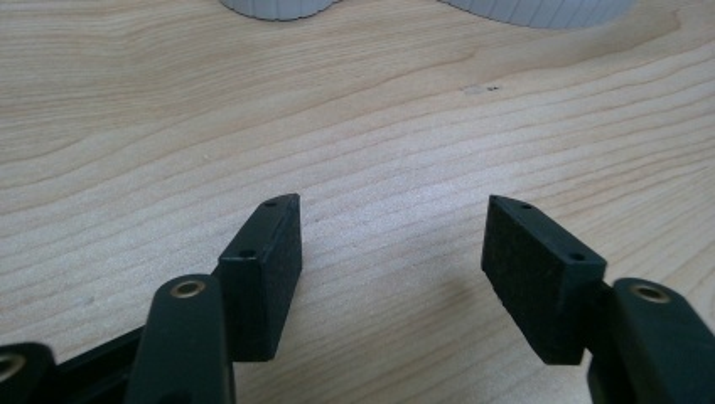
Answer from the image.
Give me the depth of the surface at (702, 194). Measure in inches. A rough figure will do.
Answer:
6 in
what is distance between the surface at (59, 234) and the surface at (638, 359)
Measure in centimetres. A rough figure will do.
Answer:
14 cm
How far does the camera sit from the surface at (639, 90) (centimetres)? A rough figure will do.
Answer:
17 cm
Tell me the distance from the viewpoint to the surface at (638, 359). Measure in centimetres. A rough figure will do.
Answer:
5 cm
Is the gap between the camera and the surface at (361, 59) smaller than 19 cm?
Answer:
Yes
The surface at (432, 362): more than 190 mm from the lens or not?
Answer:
No
